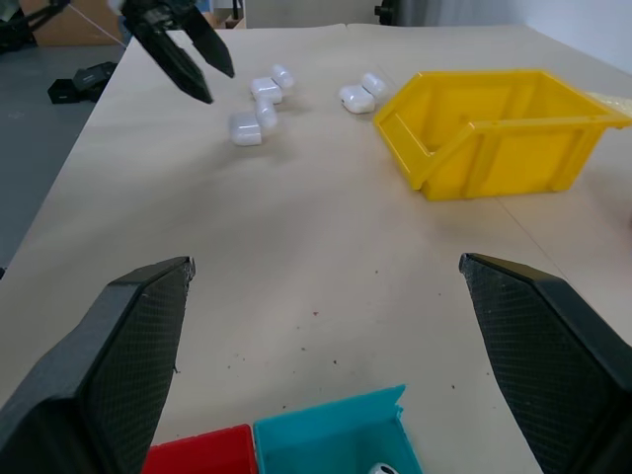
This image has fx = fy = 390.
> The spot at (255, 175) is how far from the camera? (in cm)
About 37.6 cm.
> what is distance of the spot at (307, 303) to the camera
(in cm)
It's roughly 26.5 cm from the lens.
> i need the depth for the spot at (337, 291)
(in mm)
273 mm or so.
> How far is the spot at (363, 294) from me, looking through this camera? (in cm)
Depth: 27.1 cm.
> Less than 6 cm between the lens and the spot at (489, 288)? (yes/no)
No
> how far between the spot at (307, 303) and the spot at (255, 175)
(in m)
Roughly 0.160 m in a straight line.
